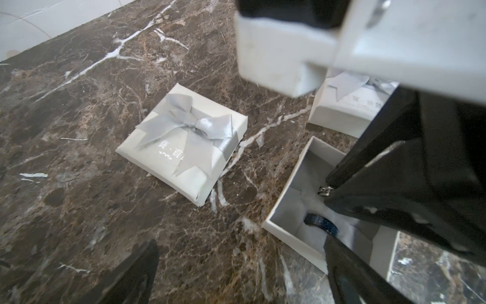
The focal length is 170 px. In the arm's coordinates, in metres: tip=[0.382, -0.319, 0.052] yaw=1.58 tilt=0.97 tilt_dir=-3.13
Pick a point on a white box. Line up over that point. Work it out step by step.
White box: at (156, 157)
Where the gripper would land: (241, 248)
Gap right in the image ≈ -0.061 m
Gap up in the image ≈ 0.054 m
Image right, in the arm's axes = (cos(yaw), sin(yaw)) = (cos(1.58), sin(1.58)) = (-0.009, 1.000)
Image up, in the arm's axes = (-sin(yaw), cos(yaw)) = (-1.000, -0.009)
Move = gap right · image right + gap up · image up = -0.061 · (-0.009, 1.000) + 0.054 · (-1.000, -0.009) = (-0.053, -0.061) m
New position = tip + move = (0.382, -0.319) + (-0.053, -0.061) = (0.329, -0.380) m
Length of the move = √((-0.053)² + (-0.061)²) = 0.081 m
Lined up before moving (within 0.02 m)? 0.081 ≥ 0.02, so no
